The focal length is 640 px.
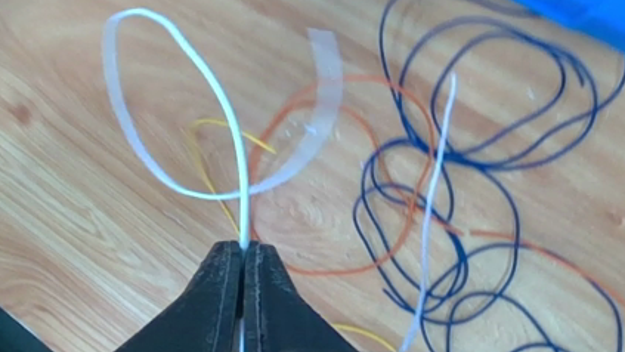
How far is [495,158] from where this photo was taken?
1.248 ft

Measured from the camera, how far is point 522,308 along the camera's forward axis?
1.212 ft

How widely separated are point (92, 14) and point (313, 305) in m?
0.24

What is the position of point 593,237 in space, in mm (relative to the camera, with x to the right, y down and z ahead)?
(154, 34, 370)

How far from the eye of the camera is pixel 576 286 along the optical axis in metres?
0.37

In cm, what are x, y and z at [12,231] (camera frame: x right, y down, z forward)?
(-20.4, 3.8, 41.1)

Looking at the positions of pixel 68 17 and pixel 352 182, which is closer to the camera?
pixel 352 182

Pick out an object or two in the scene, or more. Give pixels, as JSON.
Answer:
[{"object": "white cable", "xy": [188, 67]}, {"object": "dark cable", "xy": [485, 166]}, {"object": "orange cable", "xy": [336, 272]}]

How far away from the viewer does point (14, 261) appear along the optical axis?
409mm

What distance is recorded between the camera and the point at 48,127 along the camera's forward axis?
415mm

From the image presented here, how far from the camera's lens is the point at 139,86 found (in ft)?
1.34

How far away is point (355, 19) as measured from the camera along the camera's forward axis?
397 millimetres

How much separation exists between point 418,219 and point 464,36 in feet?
0.37

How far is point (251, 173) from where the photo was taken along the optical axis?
0.40 m

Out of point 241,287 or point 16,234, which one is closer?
point 241,287

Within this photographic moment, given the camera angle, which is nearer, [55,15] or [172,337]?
[172,337]

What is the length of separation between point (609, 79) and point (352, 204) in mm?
160

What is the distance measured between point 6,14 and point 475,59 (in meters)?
0.32
